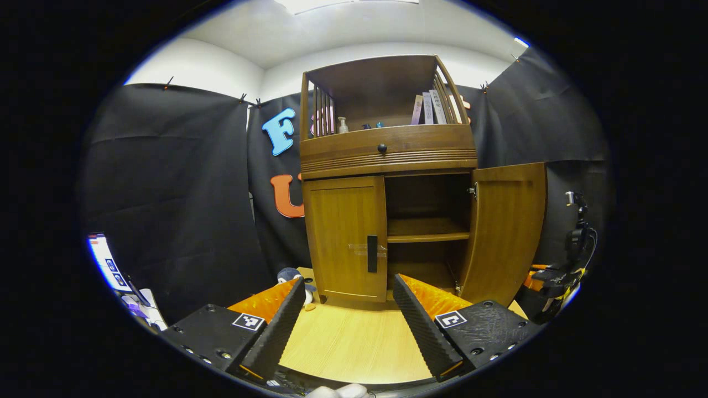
**Question:** Of the spot at pixel (217, 126) and the spot at pixel (274, 271), which has the smaller depth?
**Answer:** the spot at pixel (217, 126)

**Question:** Kindly provide the distance between the spot at pixel (232, 227) and the spot at pixel (444, 230).
**Answer:** 103.2 centimeters

**Question:** How far off is the spot at pixel (244, 179) from whoever took this picture?
**Answer:** 94.8 centimeters

**Question:** quick q: the spot at pixel (444, 230) under 100 centimeters from the cam? Reply YES or NO.
**Answer:** YES

**Question:** How far from the camera would you say the spot at pixel (225, 304) is?
**Answer:** 66.5 centimeters

**Question:** The spot at pixel (232, 227) is how far from the camera?
**Answer:** 83.8 centimeters

**Question:** Checking: how far is the spot at pixel (229, 103) from the spot at pixel (244, 179)?
**Answer:** 61.4 centimeters

